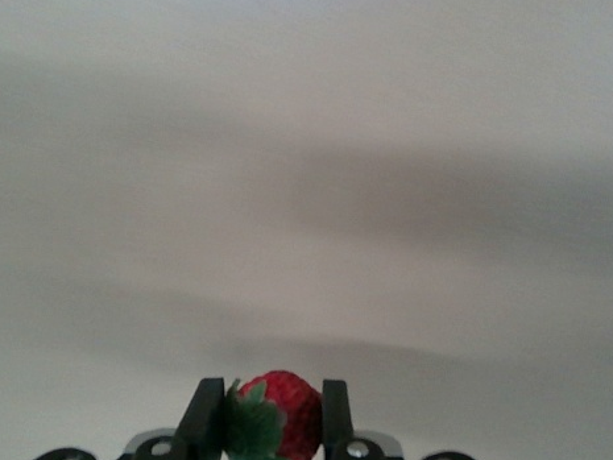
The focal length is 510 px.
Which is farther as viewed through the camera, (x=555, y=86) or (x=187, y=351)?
(x=187, y=351)

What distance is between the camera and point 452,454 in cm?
11.2

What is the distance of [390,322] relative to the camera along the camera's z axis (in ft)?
0.63

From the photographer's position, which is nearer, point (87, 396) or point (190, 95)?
point (190, 95)

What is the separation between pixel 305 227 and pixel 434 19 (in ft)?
0.27

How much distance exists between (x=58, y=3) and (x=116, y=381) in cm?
14.7

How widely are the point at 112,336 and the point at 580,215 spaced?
7.21 inches

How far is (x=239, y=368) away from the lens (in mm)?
207

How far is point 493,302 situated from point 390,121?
7.6cm

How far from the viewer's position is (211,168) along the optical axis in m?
0.18

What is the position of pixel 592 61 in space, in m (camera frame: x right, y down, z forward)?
(0.089, -0.053, 0.157)

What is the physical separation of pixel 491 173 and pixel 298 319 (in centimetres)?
8.8

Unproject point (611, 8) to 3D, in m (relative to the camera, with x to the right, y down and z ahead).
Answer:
(0.092, -0.067, 0.152)

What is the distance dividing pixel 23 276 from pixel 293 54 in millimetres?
138

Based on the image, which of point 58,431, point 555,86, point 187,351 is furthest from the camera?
point 58,431

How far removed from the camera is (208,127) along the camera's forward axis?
0.18 meters

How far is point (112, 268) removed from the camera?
0.651 feet

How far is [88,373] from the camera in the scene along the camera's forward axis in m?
0.22

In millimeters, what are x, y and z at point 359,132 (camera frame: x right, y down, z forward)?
(18, -33, 172)

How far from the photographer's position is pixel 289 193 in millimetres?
181

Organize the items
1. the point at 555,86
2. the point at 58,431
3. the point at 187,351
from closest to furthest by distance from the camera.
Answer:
the point at 555,86 < the point at 187,351 < the point at 58,431

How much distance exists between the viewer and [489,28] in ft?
0.52

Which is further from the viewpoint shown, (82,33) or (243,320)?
(243,320)
